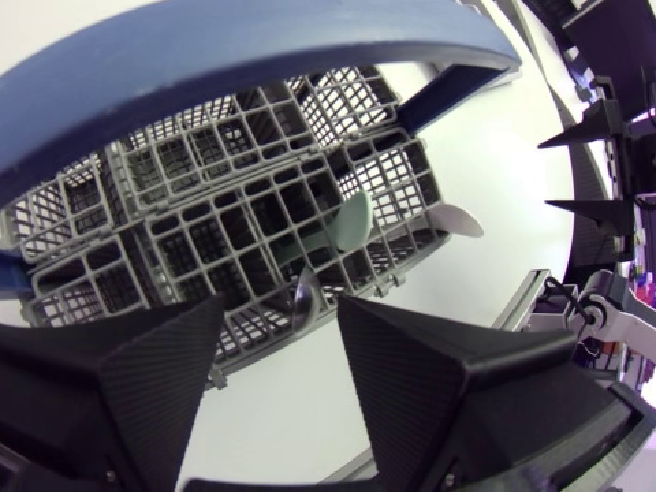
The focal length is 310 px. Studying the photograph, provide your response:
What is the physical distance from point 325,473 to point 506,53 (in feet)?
1.155

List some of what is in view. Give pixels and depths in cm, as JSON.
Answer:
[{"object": "arched blue handle", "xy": [130, 82], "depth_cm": 2.5}, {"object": "white spoon", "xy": [446, 217], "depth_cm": 16.1}, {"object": "cutlery basket", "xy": [185, 234], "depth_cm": 11.7}, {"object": "metal utensil", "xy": [308, 286], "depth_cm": 12.0}, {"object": "pale green spoon", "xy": [351, 217], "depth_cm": 13.6}]

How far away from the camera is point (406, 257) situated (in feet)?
0.543

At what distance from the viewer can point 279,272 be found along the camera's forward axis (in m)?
0.132

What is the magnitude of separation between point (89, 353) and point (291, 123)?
13.4 centimetres

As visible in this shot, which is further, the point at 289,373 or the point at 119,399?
the point at 289,373

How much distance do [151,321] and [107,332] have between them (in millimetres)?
11

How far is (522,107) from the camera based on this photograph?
48.7cm

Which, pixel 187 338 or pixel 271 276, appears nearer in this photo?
pixel 187 338

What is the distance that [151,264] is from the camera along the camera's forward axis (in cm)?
11.2

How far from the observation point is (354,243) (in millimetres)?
134

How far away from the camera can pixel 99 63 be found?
0.92 inches

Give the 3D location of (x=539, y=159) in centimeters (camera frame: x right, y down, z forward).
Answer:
(42.0, -15.5, 48.5)

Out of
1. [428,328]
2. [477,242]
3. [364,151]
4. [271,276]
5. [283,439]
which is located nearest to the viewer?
[428,328]

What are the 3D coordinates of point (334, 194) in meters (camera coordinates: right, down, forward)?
(0.003, -0.025, 0.148)

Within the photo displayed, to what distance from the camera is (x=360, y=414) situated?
0.278 meters

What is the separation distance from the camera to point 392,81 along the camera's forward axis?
33.2 centimetres
